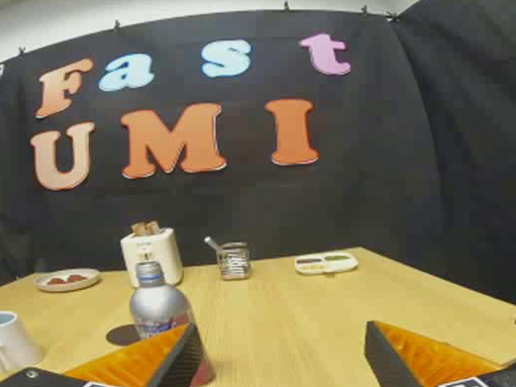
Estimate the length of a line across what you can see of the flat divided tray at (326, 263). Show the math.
Actual size ≈ 16.3 cm
Edge pixels: (294, 266), (357, 260)
Size in pixels = √((357 − 294)² + (266 − 260)²) = 63 px
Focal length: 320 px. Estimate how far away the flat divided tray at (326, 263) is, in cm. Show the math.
Distance from the camera = focal length × actual size / size in pixels = 320 × 16.3 / 63 = 82.8 cm
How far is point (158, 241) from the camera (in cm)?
72.8
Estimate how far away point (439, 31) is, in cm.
86.9
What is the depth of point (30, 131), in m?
0.915
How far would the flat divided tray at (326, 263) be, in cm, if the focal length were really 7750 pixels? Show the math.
Distance from the camera = focal length × actual size / size in pixels = 7750 × 16.3 / 63 = 2005.2 cm
